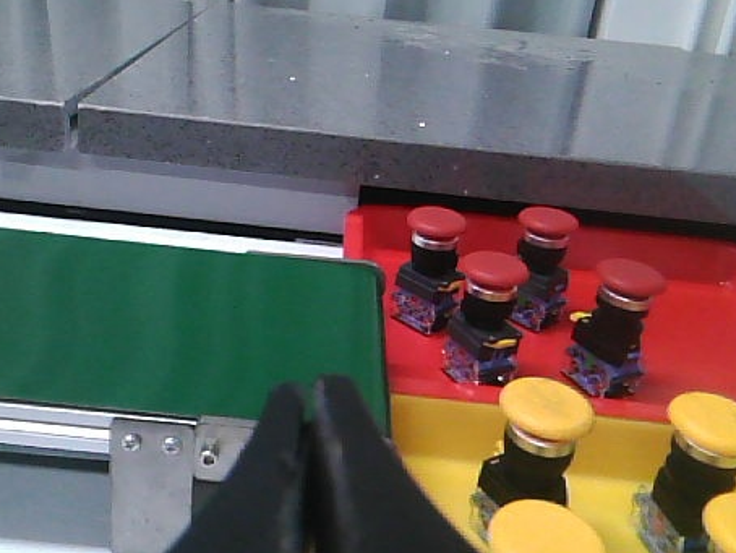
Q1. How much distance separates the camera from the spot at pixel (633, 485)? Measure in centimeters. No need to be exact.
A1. Around 42 centimeters

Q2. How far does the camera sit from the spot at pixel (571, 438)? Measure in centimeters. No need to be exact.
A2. Around 33 centimeters

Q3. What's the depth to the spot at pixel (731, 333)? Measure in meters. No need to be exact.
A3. Around 0.58 meters

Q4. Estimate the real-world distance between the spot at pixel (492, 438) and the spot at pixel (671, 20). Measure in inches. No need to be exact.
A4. Around 37 inches

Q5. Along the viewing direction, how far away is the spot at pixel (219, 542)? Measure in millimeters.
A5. Around 75 millimeters

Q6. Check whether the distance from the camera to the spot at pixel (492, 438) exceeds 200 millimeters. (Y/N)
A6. Y

